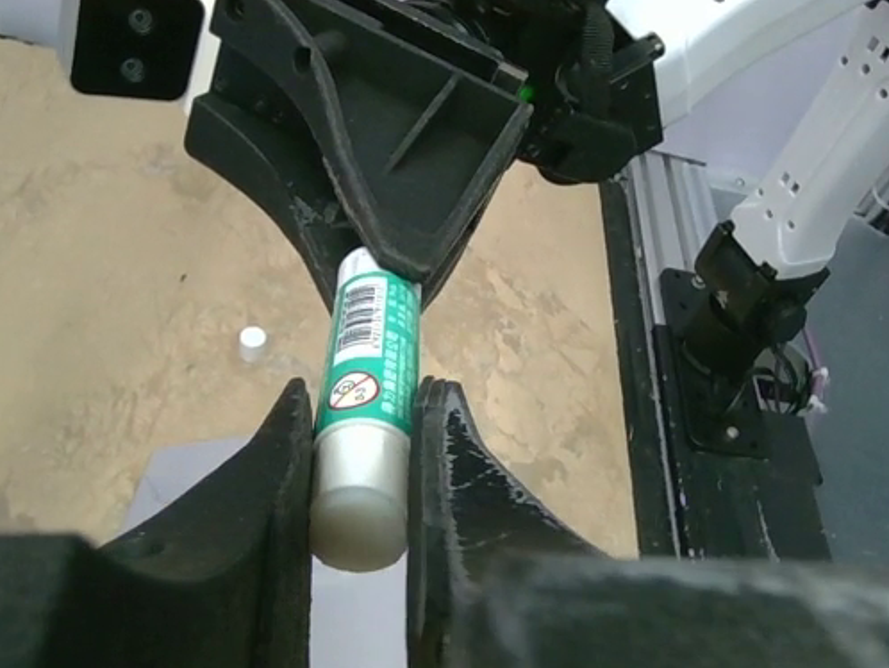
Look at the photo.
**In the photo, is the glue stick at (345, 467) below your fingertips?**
Yes.

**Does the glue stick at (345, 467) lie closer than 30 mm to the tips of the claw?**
No.

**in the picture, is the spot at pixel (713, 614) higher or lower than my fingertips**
Lower.

